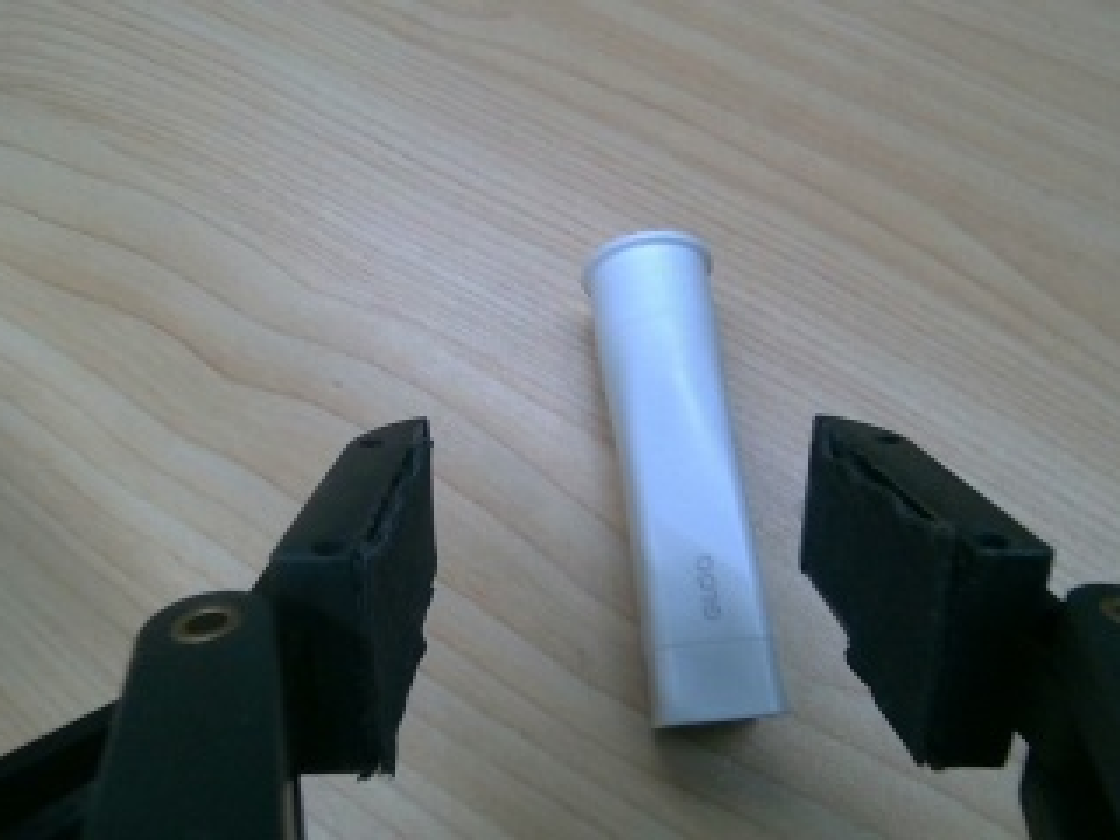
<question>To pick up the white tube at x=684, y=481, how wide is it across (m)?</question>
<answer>0.020</answer>
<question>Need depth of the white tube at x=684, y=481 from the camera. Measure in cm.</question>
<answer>13.0</answer>
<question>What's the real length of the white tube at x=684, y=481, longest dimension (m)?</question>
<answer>0.088</answer>
